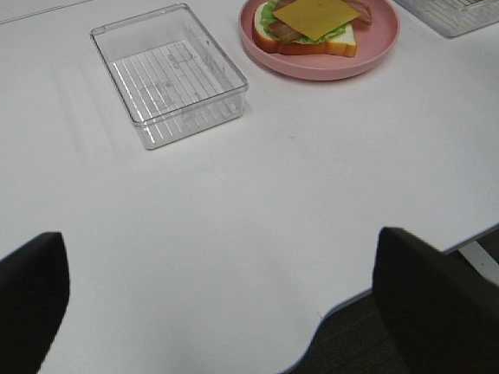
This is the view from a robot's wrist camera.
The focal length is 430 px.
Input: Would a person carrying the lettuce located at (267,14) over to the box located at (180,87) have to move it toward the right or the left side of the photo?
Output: left
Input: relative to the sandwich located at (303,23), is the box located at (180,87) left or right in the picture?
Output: left
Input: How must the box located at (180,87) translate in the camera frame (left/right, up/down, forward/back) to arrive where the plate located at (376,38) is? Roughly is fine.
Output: 258 mm right, 70 mm up and 34 mm forward
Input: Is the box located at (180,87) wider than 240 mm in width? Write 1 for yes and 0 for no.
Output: 0
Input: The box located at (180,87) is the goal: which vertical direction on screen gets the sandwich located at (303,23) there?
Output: down
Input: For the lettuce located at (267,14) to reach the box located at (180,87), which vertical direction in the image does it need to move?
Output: down
